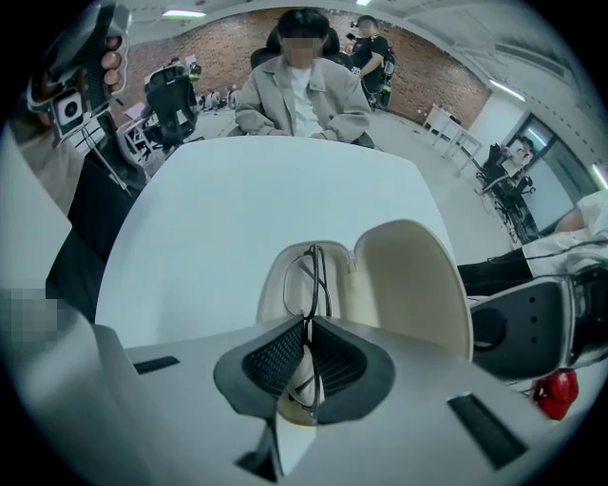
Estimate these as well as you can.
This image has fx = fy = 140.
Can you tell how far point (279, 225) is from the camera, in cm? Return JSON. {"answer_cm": 17.5}
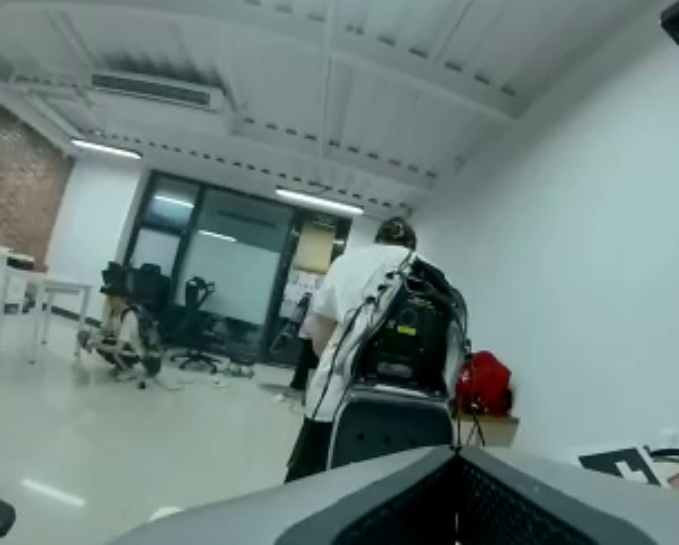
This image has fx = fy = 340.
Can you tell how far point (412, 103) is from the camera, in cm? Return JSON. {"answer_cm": 229.6}
